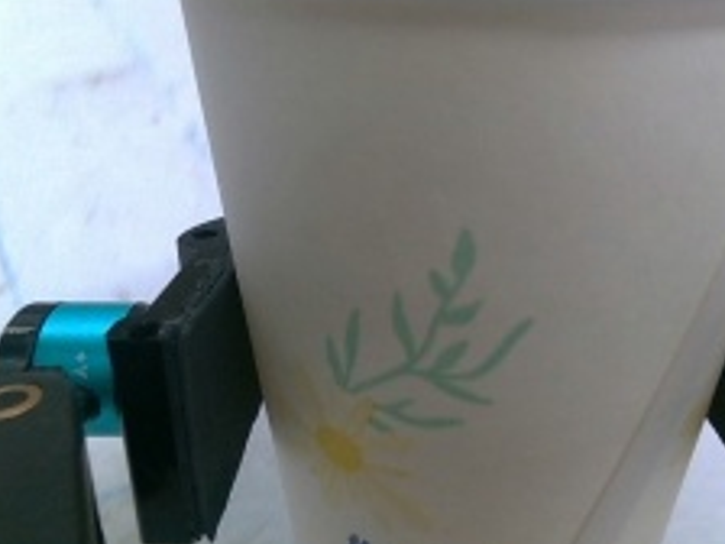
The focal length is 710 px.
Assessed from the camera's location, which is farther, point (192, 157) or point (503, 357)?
point (192, 157)

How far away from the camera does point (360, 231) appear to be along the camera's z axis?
0.199 ft

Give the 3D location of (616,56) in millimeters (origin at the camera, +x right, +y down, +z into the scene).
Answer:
(18, -15, 48)

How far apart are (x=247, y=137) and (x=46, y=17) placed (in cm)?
21.1

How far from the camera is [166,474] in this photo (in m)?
0.08

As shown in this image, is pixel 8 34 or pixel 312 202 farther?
pixel 8 34

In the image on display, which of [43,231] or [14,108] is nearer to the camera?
[43,231]

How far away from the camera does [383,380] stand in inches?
2.65

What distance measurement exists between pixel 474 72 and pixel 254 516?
0.312 feet

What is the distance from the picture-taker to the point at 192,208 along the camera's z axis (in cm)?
17.5

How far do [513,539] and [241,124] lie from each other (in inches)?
2.04

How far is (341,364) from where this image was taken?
0.226 ft

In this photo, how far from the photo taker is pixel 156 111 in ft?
0.66

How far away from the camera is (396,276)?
6.1cm

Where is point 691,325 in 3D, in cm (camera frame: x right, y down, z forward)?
(3.1, 0.5, 6.4)

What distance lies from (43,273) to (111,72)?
82 mm

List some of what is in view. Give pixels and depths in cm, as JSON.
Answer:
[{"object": "white paper cup", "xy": [487, 270], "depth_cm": 5.8}]

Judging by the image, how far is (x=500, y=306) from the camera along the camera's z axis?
0.196ft
